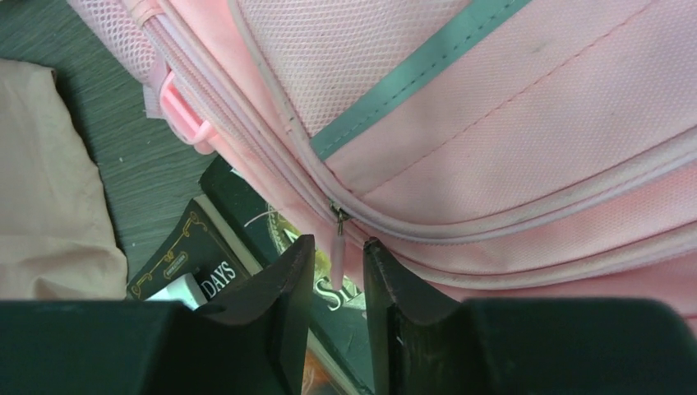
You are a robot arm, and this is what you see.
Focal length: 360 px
Am I to the right of the student bag @ x=493, y=123, meaning I should slide left?
a) No
b) Yes
-> a
